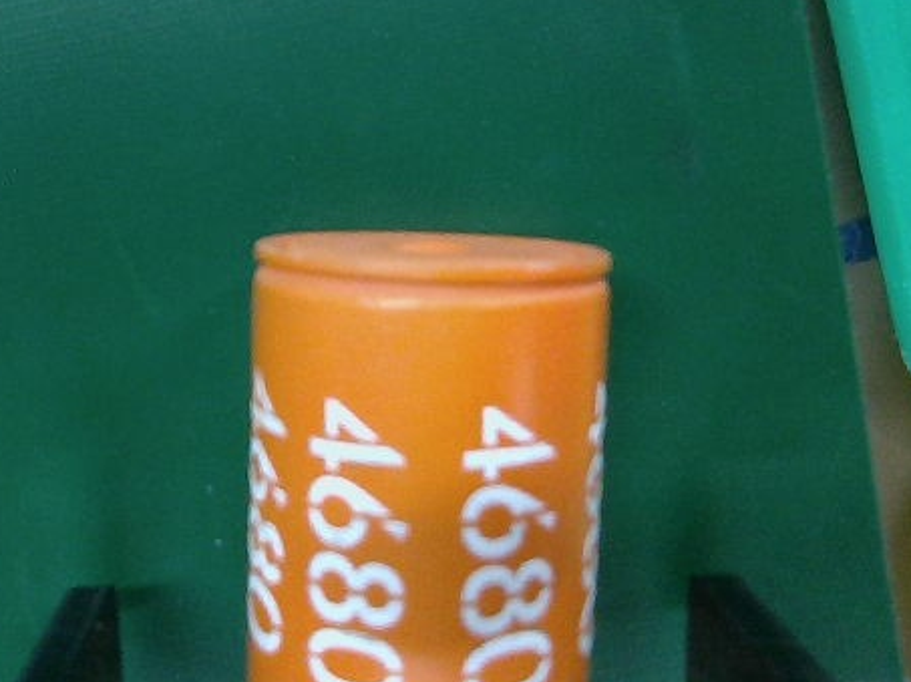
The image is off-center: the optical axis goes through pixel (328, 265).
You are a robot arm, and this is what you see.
### Where does the orange cylinder lie, in centimeters, relative to the point between the gripper's closed fingertips? Use camera axes x right, y up, z backward.
(0.0, 4.7, 5.6)

